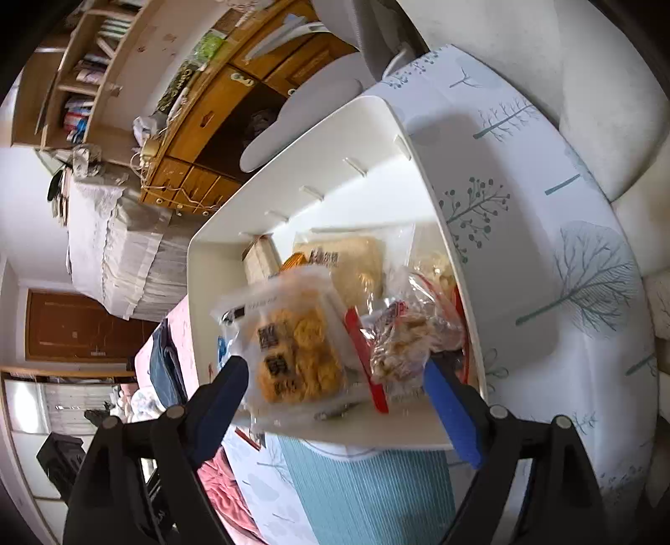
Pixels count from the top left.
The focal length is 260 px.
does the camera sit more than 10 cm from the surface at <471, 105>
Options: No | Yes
Yes
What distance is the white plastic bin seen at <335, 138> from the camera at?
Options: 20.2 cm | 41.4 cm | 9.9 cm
20.2 cm
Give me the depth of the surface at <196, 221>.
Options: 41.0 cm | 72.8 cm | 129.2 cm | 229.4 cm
129.2 cm
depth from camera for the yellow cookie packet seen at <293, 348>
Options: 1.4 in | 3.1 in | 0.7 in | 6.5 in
6.5 in
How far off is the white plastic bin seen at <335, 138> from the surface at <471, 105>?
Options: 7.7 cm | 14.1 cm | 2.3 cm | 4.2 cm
14.1 cm
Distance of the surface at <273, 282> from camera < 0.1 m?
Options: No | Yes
No
